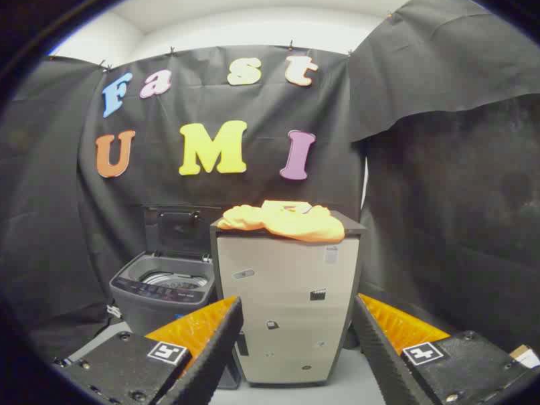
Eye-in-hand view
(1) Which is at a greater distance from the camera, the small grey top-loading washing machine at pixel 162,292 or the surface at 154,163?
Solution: the surface at 154,163
